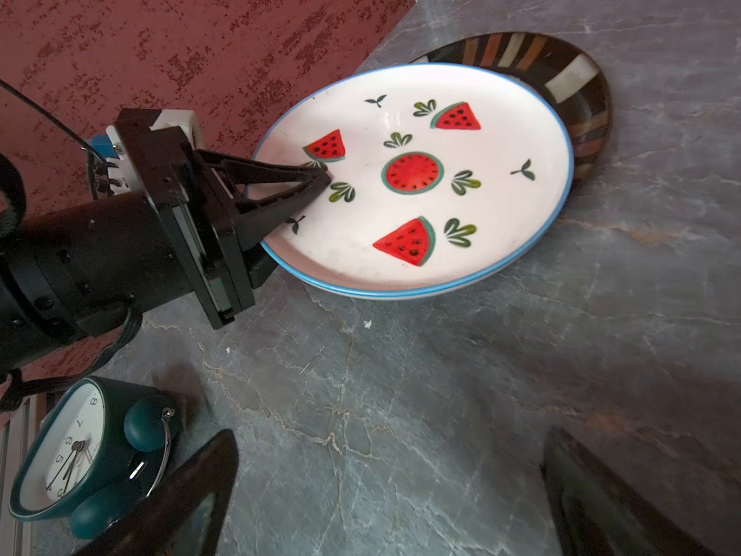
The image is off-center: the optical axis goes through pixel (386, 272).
Measured from the gripper fingertips, where does the small clock sit? Use centimeters and the camera axes x right, y down, z forward, and give x, y, z.

(-20.2, 6.6, 12.5)

